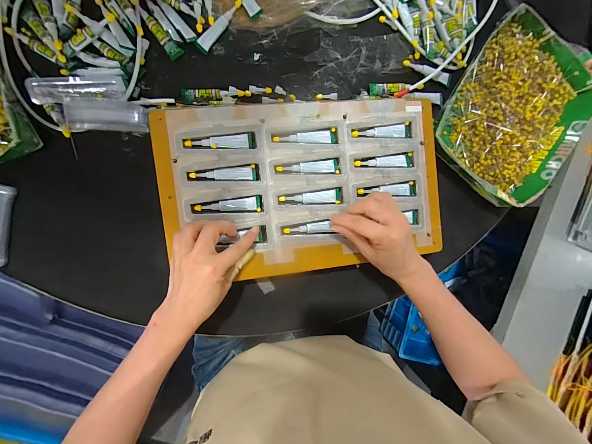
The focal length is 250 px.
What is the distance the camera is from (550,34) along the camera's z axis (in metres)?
0.394

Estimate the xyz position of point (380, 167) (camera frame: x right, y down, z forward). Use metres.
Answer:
(0.119, -0.077, 0.356)

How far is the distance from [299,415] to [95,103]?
1.343ft

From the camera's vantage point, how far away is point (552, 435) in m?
0.206

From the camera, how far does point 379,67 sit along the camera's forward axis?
387 millimetres

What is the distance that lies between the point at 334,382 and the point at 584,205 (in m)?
0.532

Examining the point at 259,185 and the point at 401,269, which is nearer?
the point at 401,269

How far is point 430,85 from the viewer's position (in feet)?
1.304

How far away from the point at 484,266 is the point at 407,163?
23.04 inches

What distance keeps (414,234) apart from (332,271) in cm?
13.3

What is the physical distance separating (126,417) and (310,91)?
0.448 meters

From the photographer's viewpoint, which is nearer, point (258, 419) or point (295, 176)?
point (258, 419)

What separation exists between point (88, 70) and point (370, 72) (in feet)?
1.253

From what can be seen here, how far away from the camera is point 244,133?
326 mm

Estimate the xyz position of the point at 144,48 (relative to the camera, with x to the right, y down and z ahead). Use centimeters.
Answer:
(-19.8, -22.8, 33.1)

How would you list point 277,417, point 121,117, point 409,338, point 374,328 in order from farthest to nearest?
point 409,338 > point 374,328 > point 121,117 > point 277,417

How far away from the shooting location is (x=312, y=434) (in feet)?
0.598

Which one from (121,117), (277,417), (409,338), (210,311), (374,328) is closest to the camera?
(277,417)

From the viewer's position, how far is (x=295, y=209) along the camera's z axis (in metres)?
0.339

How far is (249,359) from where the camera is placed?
30.1cm

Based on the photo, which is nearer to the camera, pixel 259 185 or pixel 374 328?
pixel 259 185

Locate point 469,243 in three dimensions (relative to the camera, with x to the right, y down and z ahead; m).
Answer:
(0.305, 0.038, 0.442)

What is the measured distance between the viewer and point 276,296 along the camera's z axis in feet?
1.247
